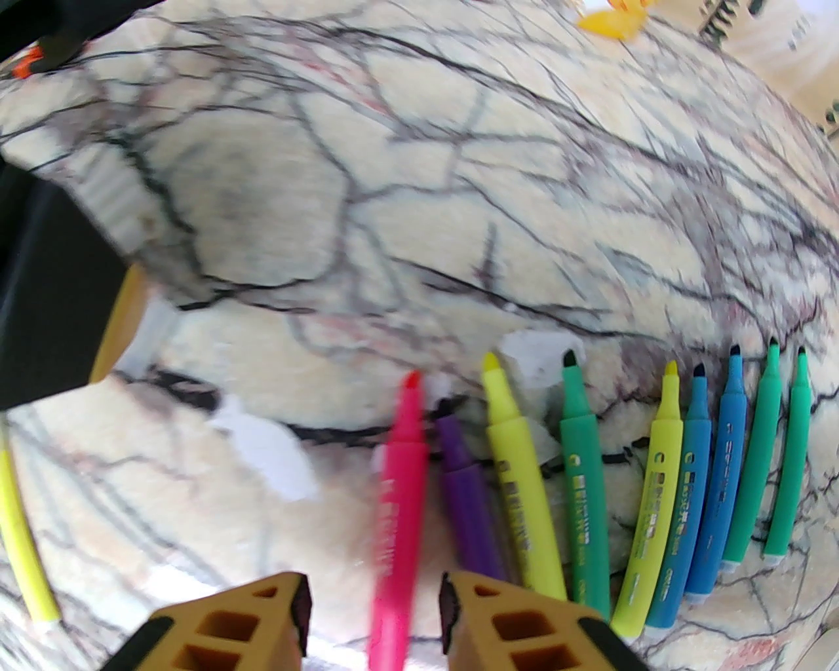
Measured along the approach axis, the fingertips are short of the pink pen at (400, 495) by 46 millimeters.
The distance between the lens and the green pen at (578, 427) is 148 millimeters.
The lateral offset of the yellow pen at (511, 441) from the gripper fingertips is 45 millimeters right.
The TCP must translate sideways to align with the pink pen at (400, 495), by 5 millimeters right.
